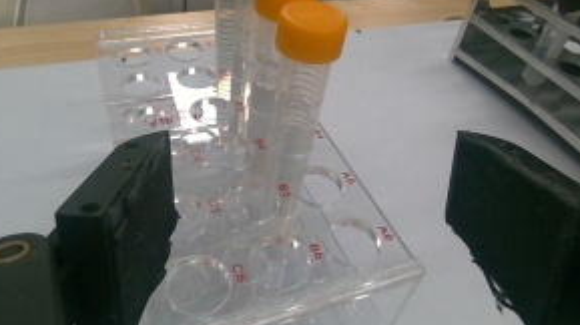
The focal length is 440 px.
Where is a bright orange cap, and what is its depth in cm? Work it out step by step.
Pixel: (312, 21)
Endpoints: (277, 25), (344, 38)
Size in the image = √((344 - 277)² + (38 - 25)²) = 68 px
Physical size ≈ 2.0 cm
Depth = focal length · physical size / size in the image = 440 · 2.0 / 68 = 12.9 cm
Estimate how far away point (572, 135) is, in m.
0.270
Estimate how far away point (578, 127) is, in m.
0.272
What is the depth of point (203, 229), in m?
0.132
